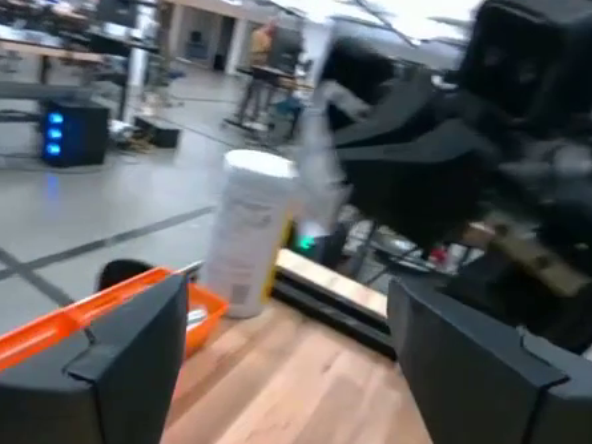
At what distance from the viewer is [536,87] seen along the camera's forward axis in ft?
0.65

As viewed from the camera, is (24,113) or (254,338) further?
(24,113)

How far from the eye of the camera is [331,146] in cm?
18.1

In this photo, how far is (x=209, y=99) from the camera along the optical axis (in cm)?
506.6

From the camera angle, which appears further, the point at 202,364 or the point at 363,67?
the point at 202,364

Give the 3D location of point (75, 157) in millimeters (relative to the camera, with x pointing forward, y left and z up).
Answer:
(3219, 1730, 506)

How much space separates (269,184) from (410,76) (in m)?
0.32

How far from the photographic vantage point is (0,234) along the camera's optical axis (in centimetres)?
209.5

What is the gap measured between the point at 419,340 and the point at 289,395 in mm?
436

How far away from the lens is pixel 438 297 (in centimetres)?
9.7

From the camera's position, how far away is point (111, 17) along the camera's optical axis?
371.9 centimetres

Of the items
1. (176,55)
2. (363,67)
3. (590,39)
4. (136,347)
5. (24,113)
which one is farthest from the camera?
(176,55)

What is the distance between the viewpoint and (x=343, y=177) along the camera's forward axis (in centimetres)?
18.0

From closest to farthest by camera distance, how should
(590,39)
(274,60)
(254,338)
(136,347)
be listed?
(136,347)
(590,39)
(254,338)
(274,60)

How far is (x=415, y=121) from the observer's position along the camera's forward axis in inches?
8.21

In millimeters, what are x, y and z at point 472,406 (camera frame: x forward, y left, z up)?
(76, -30, -31)

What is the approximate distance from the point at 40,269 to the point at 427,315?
2242 mm

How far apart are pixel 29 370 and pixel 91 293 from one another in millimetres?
2090

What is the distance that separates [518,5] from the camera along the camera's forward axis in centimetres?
19.5

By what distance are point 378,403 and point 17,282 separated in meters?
1.85

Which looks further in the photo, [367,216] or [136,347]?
[367,216]

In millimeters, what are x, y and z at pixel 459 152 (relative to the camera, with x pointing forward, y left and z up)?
(187, -67, 29)

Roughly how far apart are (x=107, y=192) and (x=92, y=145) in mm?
552
